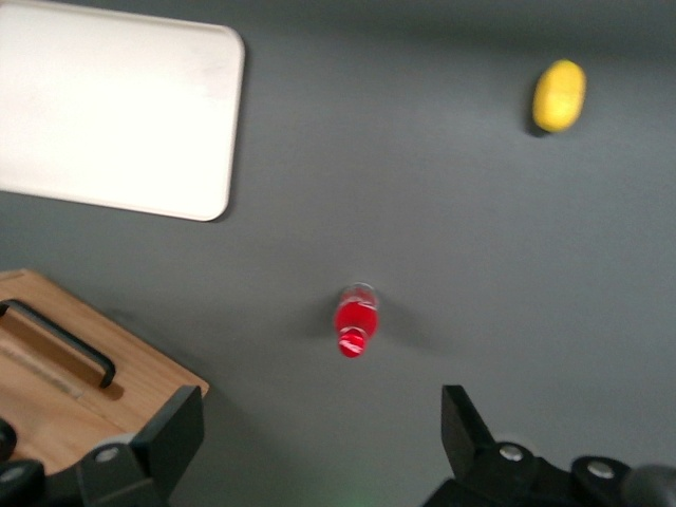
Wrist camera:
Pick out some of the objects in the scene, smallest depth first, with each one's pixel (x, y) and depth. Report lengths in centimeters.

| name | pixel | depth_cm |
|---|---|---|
| wooden box | [55, 402] | 45.2 |
| red bottle | [356, 316] | 47.3 |
| yellow oval object | [559, 96] | 50.6 |
| white tray | [98, 107] | 59.1 |

